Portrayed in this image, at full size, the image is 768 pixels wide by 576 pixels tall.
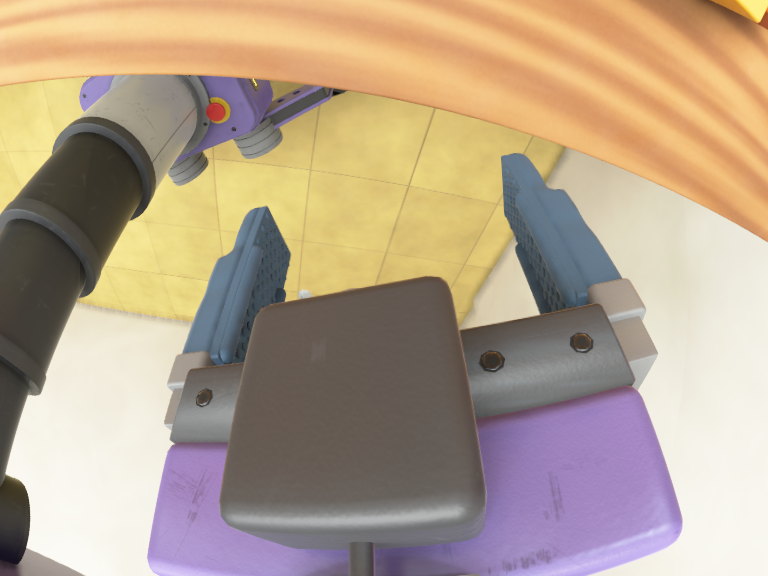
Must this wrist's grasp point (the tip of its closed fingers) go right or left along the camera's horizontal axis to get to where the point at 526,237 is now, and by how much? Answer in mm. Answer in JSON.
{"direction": "right", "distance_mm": 47}

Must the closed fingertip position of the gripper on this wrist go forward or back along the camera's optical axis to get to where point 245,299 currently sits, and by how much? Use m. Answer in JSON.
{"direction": "back", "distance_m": 0.039}

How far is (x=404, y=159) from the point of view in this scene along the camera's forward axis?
1.073 metres

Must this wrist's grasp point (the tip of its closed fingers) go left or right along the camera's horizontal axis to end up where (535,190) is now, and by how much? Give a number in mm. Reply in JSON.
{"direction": "right", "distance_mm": 48}

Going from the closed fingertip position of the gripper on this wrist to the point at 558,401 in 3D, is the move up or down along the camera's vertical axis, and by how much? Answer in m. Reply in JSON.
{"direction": "down", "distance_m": 0.053}

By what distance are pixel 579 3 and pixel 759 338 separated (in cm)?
62.3

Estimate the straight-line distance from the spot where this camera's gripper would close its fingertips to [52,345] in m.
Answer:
0.346

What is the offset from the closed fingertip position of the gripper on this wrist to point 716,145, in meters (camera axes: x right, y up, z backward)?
(0.191, 0.049, 0.000)

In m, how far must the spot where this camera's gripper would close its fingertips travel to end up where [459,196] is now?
1.082

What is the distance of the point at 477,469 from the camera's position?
3.6 cm

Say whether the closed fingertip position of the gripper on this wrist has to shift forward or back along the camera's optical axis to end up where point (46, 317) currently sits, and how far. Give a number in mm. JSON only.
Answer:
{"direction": "forward", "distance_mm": 102}

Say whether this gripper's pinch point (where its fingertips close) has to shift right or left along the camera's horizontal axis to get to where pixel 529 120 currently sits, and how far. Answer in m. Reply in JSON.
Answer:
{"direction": "right", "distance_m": 0.065}

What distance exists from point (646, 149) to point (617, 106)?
3.5 centimetres

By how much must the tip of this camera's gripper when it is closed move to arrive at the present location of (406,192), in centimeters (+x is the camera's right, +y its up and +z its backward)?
(6.8, 26.1, -101.3)

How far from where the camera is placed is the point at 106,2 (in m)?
0.101

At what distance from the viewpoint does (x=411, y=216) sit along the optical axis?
1.245 m

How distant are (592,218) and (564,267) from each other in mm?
952

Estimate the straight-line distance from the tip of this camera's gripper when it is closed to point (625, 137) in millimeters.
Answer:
129

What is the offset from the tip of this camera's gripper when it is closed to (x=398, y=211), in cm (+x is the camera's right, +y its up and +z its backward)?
(4.5, 21.3, -107.3)

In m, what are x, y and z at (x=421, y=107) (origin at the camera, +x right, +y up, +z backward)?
(0.099, 0.475, -0.942)
